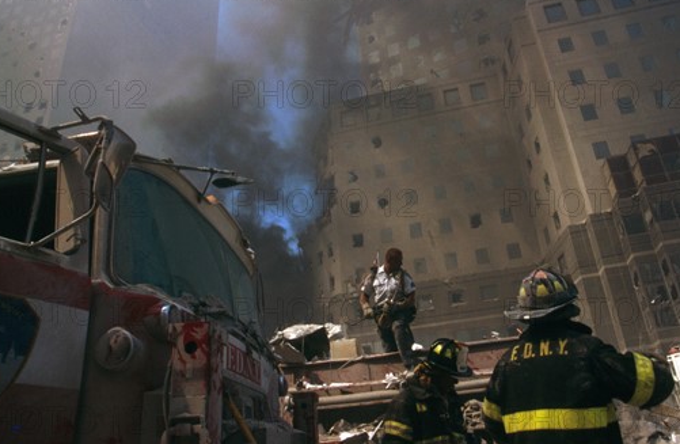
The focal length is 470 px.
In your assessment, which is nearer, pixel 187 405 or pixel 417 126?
pixel 187 405

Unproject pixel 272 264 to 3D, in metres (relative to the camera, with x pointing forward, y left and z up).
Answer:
(54.37, 7.78, -4.91)

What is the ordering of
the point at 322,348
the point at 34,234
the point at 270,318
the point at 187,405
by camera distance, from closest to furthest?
the point at 187,405, the point at 34,234, the point at 322,348, the point at 270,318

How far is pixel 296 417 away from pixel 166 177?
264 cm

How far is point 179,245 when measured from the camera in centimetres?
328

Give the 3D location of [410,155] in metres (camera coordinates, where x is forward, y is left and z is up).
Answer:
(47.81, -7.30, 6.81)

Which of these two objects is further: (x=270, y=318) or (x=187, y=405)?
(x=270, y=318)

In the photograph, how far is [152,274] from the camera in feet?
9.42

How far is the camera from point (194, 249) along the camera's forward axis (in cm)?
348

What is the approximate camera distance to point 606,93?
33615 millimetres

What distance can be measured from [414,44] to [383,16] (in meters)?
7.07

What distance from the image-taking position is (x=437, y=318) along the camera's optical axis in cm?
3951

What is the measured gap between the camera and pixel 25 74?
44969mm

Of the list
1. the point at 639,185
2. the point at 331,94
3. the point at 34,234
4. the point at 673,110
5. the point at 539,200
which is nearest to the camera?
the point at 34,234

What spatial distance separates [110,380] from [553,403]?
85.9 inches

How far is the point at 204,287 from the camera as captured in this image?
135 inches

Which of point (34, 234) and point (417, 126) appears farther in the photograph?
point (417, 126)

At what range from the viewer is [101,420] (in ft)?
7.53

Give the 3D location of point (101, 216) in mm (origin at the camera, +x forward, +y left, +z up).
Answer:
(2688, 1331, 28)

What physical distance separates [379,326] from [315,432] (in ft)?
9.25

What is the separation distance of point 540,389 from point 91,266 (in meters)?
2.42

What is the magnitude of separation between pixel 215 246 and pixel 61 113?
4834cm

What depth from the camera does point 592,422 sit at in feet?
6.85
